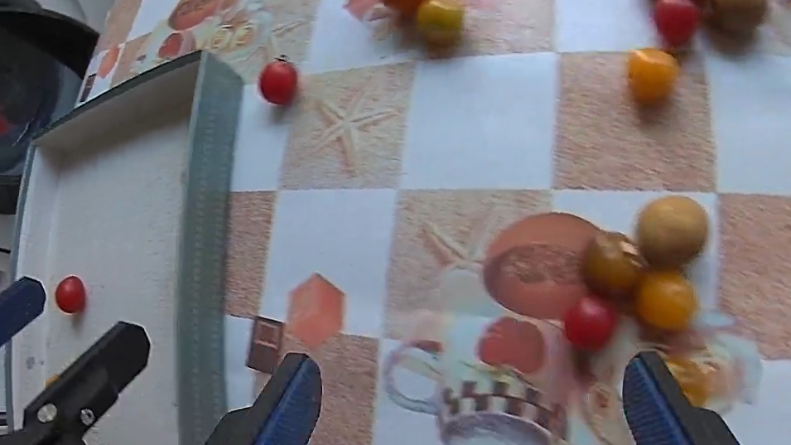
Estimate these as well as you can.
> Give me the width of the red cherry tomato near x=590, y=321, please. I need it in inches.
0.8 in
